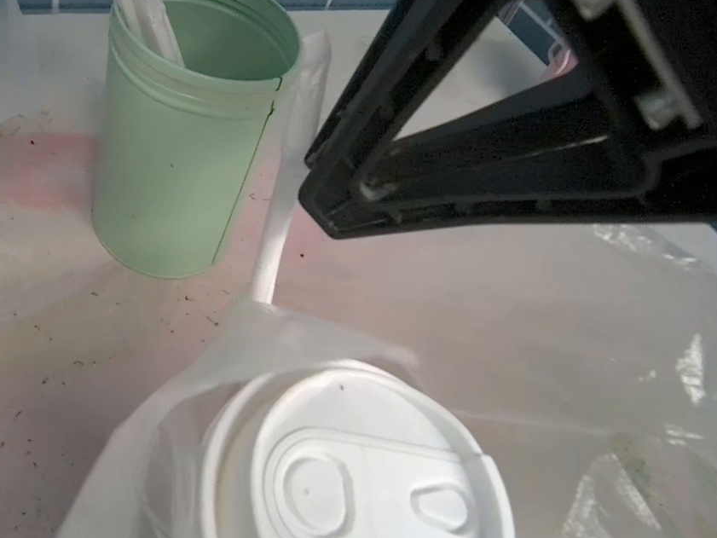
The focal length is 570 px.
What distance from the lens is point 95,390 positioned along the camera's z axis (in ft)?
1.039

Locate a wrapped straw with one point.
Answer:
(286, 177)

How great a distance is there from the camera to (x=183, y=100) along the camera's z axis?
0.281 meters

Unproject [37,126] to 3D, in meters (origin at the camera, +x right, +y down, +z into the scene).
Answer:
(-0.247, -0.101, 0.394)

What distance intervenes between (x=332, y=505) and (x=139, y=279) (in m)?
0.287

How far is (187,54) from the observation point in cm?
33.2

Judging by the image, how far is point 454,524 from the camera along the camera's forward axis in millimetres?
138

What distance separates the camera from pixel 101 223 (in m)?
0.363

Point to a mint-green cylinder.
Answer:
[185,144]

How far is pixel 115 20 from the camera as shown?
0.263m

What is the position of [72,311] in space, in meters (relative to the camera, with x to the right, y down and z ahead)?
(-0.180, 0.027, 0.335)

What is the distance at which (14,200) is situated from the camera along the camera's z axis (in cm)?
35.5

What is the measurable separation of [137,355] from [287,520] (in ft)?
0.825

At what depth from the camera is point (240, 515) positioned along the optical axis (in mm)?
117
